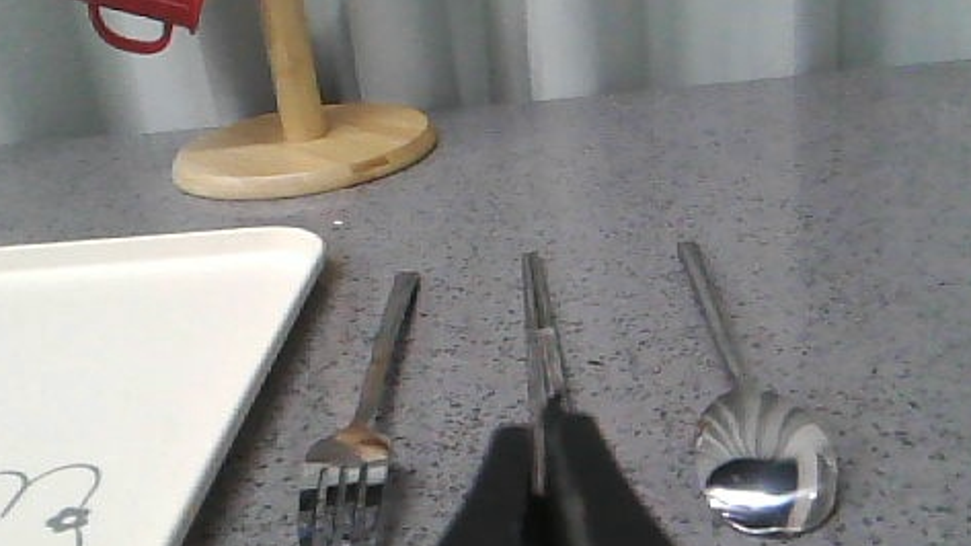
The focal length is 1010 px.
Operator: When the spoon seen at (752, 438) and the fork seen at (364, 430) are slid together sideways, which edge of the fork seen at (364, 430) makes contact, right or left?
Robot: right
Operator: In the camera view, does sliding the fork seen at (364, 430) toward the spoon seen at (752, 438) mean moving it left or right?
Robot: right
